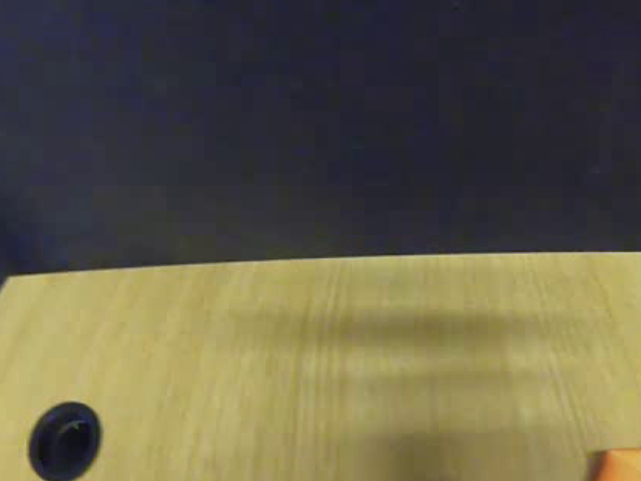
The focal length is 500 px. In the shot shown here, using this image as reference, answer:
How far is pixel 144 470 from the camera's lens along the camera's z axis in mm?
225

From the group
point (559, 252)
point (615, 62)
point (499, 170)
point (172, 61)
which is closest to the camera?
point (615, 62)

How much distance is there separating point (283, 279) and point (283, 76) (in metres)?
0.150

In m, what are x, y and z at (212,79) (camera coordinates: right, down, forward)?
(-0.058, -0.087, 0.227)

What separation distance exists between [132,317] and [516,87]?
0.281 m

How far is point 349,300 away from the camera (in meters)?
0.298

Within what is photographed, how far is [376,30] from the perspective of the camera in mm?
201

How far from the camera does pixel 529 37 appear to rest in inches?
7.44

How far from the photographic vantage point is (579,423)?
19.7 cm

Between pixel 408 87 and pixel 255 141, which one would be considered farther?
pixel 255 141

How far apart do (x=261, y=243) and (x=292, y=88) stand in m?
0.123

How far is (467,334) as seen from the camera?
0.259 metres

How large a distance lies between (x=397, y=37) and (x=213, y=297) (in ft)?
0.685

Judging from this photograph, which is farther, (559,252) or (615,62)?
(559,252)

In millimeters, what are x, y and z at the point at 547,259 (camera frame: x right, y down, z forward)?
(147, 12, 297)

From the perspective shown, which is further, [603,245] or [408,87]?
[603,245]

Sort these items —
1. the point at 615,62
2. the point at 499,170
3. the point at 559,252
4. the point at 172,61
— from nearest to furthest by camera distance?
the point at 615,62 < the point at 172,61 < the point at 499,170 < the point at 559,252

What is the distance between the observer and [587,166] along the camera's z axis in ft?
0.782

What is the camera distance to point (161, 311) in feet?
1.051

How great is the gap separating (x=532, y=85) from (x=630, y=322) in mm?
167

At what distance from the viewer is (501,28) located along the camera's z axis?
0.189 metres

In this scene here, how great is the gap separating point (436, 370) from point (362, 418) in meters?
0.049

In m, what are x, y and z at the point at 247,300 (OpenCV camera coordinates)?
(-0.048, 0.041, 0.314)
